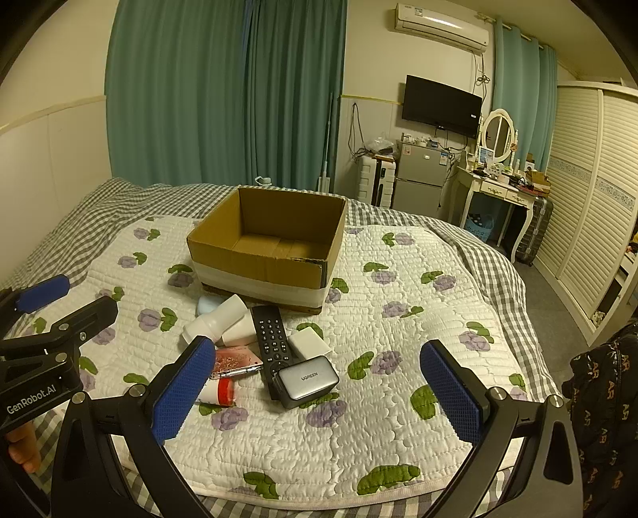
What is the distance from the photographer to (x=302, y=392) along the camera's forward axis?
243mm

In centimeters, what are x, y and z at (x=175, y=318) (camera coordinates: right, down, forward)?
(-22.8, 8.1, 33.9)

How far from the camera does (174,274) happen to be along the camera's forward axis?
1.359ft

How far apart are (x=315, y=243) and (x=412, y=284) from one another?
0.211m

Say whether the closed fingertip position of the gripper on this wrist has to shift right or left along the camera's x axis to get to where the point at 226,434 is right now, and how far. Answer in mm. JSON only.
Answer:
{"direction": "left", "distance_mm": 101}

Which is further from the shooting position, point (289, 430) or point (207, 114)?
point (207, 114)

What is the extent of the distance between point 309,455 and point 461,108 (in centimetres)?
248.4

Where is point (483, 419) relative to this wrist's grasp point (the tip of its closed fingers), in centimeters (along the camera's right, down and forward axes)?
(4.9, 1.0, -7.7)

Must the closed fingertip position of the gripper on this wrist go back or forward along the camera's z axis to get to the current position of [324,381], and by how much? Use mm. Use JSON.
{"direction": "forward", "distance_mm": 130}

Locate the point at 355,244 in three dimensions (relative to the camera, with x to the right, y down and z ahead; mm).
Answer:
(80, -50, 525)

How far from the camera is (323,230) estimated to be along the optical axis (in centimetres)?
48.9

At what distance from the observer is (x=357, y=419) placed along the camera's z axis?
0.218 metres

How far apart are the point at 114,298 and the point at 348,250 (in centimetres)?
48.1

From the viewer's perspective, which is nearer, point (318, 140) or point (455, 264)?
point (455, 264)

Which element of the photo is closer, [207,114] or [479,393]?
[479,393]

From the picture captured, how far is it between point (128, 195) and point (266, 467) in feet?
2.813

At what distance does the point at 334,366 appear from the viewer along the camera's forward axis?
31.3 centimetres

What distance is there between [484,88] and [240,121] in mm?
2390

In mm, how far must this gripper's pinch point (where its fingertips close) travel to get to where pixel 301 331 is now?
219

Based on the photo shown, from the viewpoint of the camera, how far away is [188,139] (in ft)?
4.412

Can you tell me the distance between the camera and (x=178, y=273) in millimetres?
418

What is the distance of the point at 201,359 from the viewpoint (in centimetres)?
9.1

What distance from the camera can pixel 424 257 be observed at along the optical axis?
48.0 centimetres

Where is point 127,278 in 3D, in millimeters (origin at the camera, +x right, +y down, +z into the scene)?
(-366, 21, 367)

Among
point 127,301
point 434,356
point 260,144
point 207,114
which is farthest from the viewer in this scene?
point 260,144

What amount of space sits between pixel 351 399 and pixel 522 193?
7.398ft

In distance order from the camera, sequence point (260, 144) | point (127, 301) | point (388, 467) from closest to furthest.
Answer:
1. point (388, 467)
2. point (127, 301)
3. point (260, 144)
